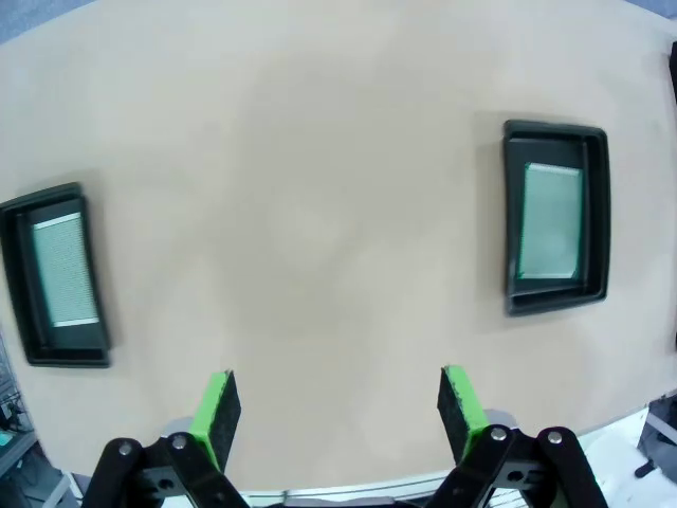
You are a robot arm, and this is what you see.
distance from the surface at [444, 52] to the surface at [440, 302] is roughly 25.4 cm
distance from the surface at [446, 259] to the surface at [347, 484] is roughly 28.9 cm
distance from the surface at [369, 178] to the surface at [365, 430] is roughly 26.8 cm
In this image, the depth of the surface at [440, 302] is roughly 37.5 cm.
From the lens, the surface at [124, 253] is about 34.6 cm away.
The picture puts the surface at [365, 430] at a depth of 39.4 cm.
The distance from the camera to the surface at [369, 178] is 35.1 cm.
